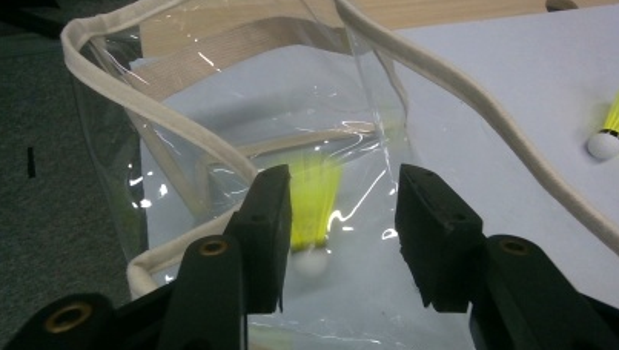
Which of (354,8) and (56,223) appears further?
(56,223)

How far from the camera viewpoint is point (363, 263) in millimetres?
288

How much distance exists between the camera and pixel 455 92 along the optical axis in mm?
138

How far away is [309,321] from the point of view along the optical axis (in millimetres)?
272

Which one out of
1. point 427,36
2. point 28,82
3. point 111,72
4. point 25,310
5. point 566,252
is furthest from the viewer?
point 28,82

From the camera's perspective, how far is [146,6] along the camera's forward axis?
0.703ft

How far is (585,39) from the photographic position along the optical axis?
1.323 feet

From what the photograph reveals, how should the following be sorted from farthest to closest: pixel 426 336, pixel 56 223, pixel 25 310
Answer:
pixel 56 223, pixel 25 310, pixel 426 336

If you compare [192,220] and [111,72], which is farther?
[192,220]

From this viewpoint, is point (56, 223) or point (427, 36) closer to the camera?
point (427, 36)

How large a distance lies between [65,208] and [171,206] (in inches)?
34.15

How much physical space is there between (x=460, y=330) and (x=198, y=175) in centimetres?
25.8

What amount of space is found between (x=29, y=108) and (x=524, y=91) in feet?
4.276

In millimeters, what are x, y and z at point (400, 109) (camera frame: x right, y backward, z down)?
(93, -340, -67)

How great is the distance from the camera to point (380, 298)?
0.919ft

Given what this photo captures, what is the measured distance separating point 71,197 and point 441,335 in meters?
1.046

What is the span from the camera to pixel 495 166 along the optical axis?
0.333 meters

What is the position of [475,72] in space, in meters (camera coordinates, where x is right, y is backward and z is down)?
(0.186, -0.369, -0.115)

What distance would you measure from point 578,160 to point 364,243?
0.825ft

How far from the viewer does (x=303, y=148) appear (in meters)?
0.315

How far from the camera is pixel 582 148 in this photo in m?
0.351

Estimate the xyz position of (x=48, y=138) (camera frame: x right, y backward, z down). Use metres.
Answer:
(-0.791, -1.008, -0.110)

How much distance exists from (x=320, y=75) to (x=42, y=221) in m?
0.981
